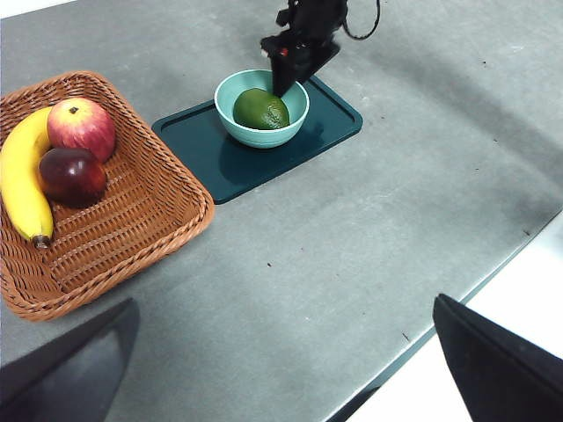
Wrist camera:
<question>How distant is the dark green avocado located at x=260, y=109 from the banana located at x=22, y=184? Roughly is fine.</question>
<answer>Straight line: 27 cm.</answer>
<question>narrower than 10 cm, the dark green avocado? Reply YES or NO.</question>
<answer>YES</answer>
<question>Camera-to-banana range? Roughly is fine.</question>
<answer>Somewhere near 41 cm.</answer>
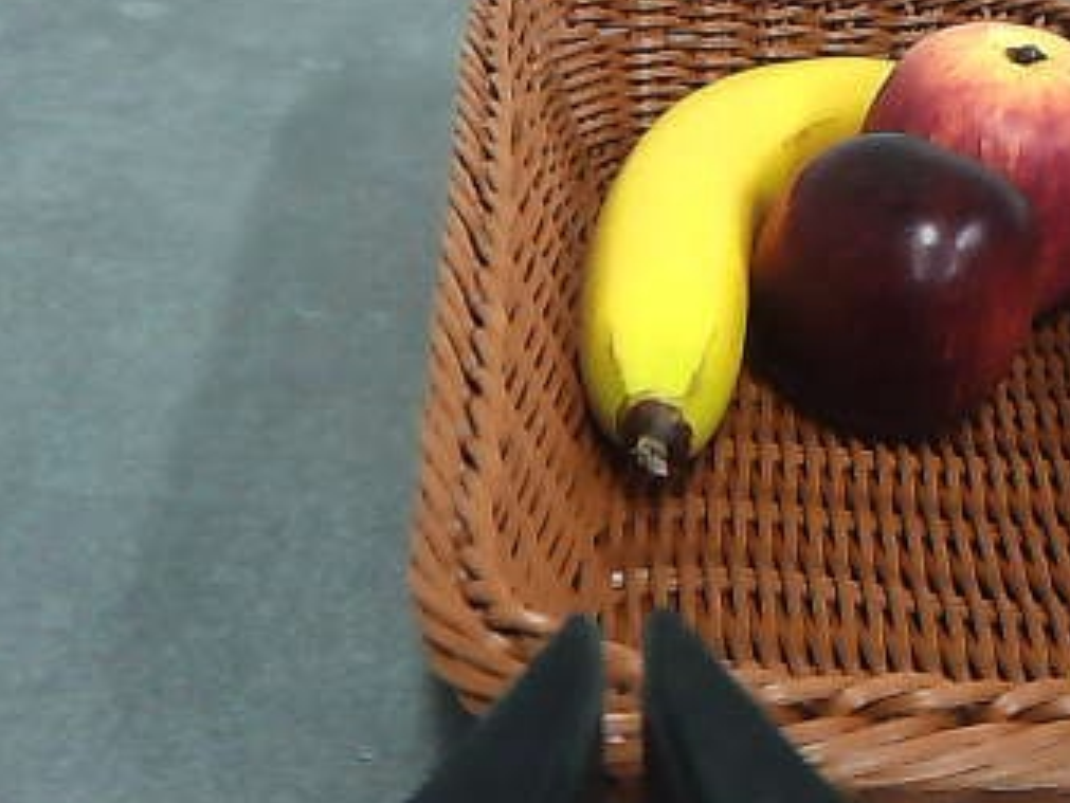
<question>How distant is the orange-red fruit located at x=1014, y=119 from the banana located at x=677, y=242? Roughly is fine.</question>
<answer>Straight line: 9 cm.</answer>
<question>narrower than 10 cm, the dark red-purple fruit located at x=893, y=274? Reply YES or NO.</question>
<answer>YES</answer>
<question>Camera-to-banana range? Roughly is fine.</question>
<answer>Somewhere near 32 cm.</answer>
